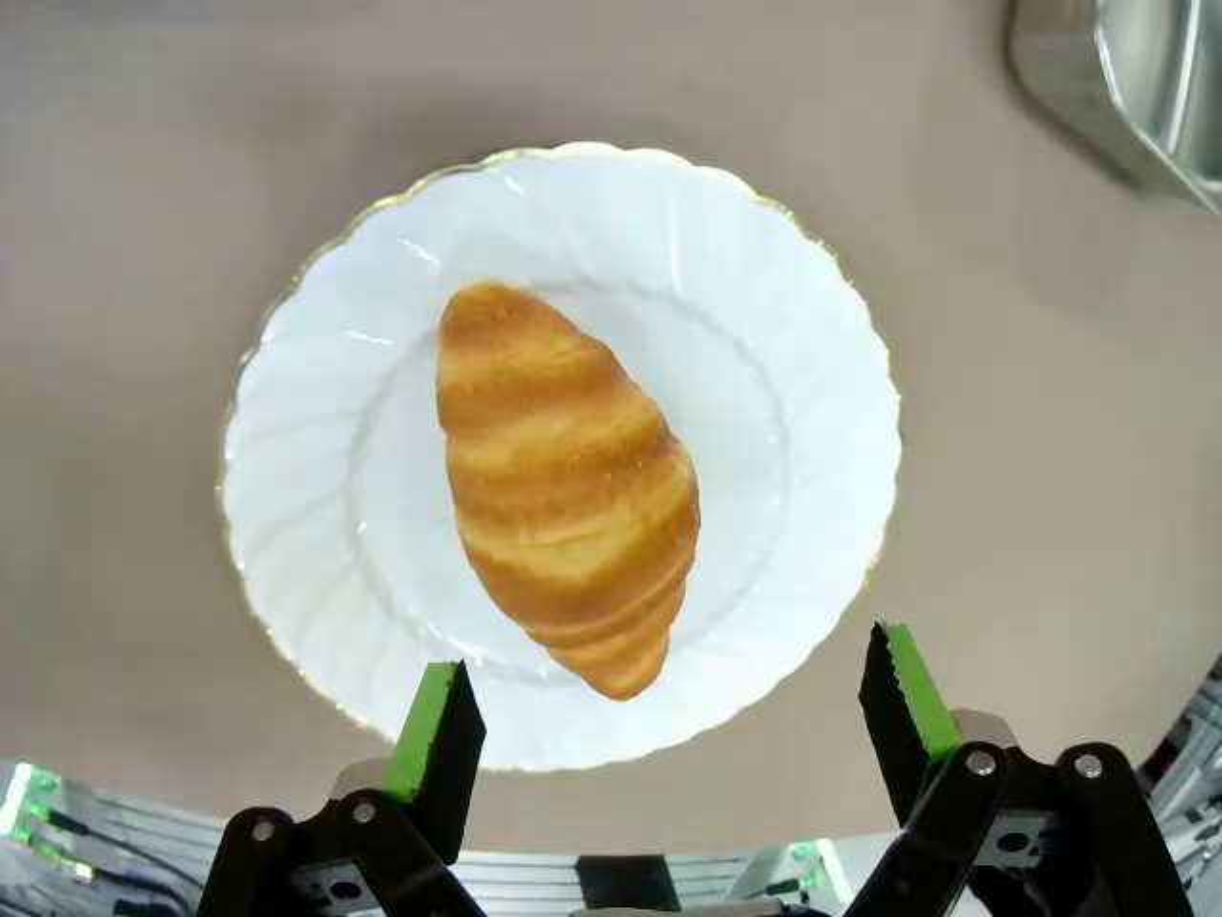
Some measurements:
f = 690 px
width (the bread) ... 6.9 cm
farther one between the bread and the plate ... The plate
